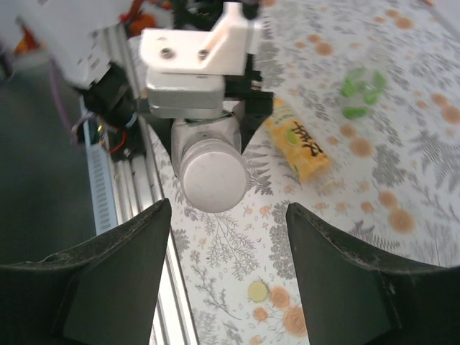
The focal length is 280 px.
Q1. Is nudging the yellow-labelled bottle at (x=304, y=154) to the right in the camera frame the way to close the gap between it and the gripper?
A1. No

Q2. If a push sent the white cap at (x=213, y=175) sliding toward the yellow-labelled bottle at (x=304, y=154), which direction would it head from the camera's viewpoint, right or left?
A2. Right

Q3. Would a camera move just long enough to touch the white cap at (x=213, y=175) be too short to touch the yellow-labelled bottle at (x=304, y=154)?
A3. Yes

